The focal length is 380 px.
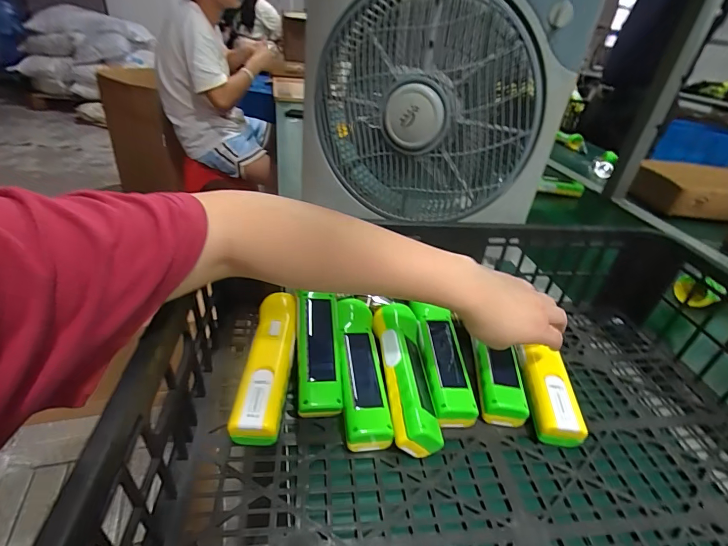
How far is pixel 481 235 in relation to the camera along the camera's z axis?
1.602ft

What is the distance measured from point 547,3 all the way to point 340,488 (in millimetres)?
556

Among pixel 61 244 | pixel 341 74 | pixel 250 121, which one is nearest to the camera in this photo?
pixel 61 244

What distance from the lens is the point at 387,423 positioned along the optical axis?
13.54 inches

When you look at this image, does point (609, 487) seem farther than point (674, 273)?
No

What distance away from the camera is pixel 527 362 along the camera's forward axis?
423 mm

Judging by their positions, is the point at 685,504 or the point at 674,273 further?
the point at 674,273

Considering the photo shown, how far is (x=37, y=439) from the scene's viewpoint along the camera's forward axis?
2.248 feet

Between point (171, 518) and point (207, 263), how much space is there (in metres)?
0.20

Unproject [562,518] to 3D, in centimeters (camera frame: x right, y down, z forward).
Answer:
(16.7, 20.6, 32.0)

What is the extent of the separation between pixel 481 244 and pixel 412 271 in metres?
0.23

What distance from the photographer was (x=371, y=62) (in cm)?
57.8

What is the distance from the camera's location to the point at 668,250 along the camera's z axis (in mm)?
484

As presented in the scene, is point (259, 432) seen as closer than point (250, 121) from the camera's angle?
Yes

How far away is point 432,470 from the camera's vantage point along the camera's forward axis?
345 millimetres

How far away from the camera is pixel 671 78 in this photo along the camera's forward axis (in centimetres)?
88.8

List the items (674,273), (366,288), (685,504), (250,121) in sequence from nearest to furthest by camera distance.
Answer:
(366,288)
(685,504)
(674,273)
(250,121)

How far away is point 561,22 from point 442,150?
0.635 ft

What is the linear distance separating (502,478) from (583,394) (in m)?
0.16

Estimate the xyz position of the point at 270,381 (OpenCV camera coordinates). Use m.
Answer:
(-0.089, 0.103, 0.362)

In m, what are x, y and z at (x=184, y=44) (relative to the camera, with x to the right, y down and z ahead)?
(-0.681, -0.867, 1.447)

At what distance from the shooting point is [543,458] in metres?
0.37

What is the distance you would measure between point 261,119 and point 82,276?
1.89m
